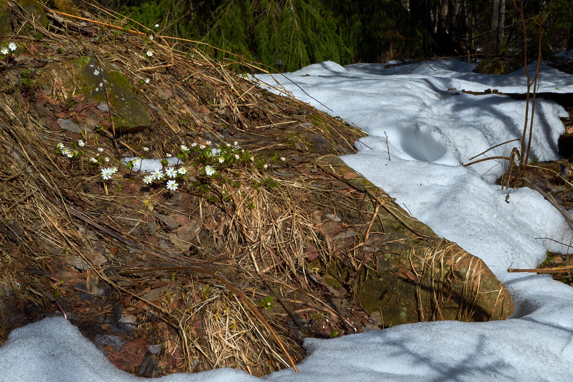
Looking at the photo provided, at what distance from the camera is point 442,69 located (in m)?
5.96

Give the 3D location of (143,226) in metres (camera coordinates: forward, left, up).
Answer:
(2.05, 0.78, -0.20)

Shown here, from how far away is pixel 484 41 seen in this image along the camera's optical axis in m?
10.2

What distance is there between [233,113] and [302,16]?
2.70 m

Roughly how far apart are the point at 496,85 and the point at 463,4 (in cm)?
342

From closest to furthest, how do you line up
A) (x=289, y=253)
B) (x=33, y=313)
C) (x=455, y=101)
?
(x=33, y=313) → (x=289, y=253) → (x=455, y=101)

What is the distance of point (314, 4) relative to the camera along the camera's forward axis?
205 inches

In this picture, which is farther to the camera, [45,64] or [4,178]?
[45,64]

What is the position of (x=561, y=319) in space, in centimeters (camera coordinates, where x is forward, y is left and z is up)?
(184, -134, -63)

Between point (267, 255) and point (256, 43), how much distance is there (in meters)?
3.92

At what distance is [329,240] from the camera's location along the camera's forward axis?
7.38 feet

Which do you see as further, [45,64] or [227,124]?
[227,124]

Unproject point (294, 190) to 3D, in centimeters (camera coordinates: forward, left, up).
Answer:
(243, -5, 0)

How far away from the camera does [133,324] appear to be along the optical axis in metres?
1.70

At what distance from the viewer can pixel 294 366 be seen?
166cm

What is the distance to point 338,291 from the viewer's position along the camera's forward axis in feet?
7.27

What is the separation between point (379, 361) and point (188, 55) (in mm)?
2882

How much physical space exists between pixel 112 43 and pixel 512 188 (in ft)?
11.1

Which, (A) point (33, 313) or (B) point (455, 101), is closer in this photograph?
(A) point (33, 313)

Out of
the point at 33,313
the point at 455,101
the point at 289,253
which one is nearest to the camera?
the point at 33,313

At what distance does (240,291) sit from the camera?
1.89 meters

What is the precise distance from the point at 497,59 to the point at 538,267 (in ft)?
14.1

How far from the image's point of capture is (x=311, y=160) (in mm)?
2699
